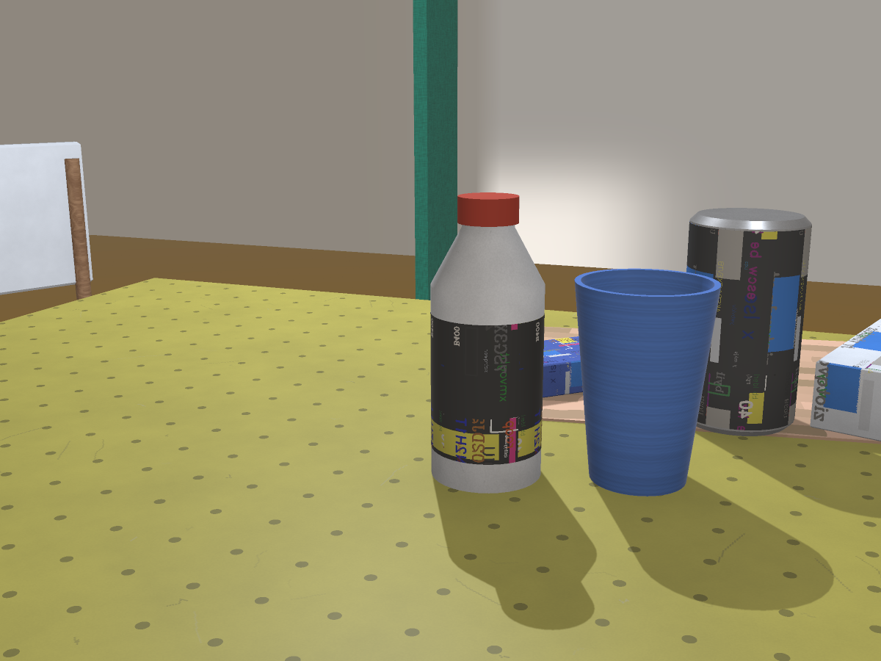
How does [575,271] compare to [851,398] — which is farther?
[575,271]

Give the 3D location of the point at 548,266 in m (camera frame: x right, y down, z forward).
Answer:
(0.578, -0.339, 5.266)

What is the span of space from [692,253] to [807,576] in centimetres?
21.1

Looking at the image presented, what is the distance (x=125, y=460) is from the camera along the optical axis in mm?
529

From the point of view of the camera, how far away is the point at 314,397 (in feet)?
2.08

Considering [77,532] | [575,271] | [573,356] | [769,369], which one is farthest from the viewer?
[575,271]

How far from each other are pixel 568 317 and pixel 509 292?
0.39 metres

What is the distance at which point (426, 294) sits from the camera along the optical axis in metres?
3.29

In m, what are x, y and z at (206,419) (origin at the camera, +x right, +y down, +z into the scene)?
(-0.140, 0.054, 0.593)

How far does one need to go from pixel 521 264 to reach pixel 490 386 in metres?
0.06

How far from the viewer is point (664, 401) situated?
0.46 metres

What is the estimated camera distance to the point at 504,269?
465mm

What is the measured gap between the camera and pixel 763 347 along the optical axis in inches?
21.30

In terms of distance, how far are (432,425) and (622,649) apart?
0.580 ft

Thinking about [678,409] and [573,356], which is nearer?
[678,409]

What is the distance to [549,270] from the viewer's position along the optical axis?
5.16 m

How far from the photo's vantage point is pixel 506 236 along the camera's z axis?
1.545 feet
